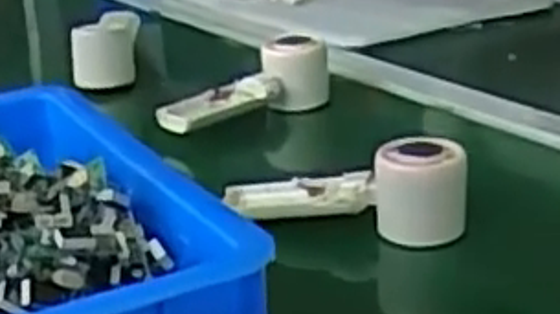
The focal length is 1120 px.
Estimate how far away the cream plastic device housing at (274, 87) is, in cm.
96.0
